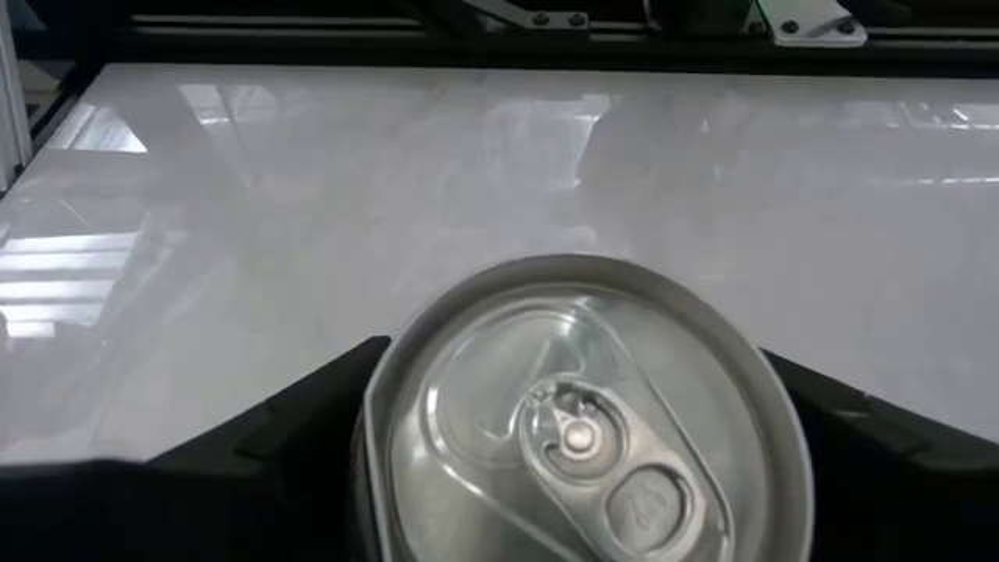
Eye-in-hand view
fingertips → the upright can @ x=581, y=430 (inches): 1.6
